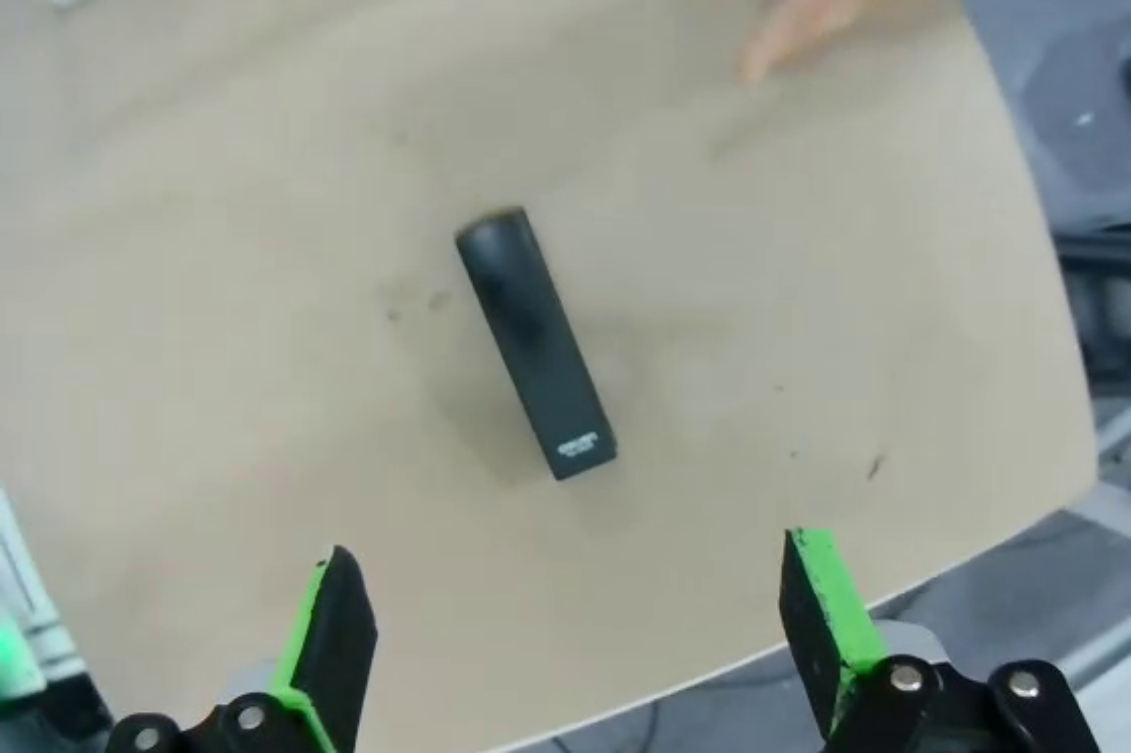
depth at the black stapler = 28 centimeters
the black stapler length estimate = 11 centimeters
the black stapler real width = 3 centimeters
